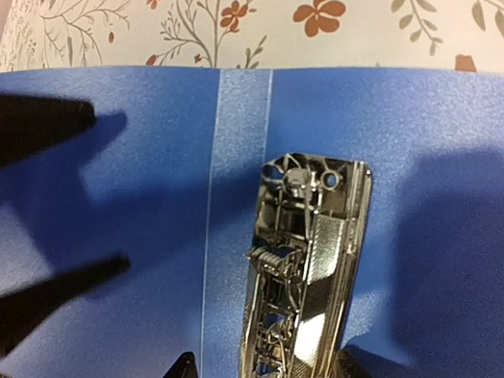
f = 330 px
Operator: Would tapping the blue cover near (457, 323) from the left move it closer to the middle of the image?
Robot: no
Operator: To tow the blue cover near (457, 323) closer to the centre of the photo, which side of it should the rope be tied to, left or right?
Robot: left
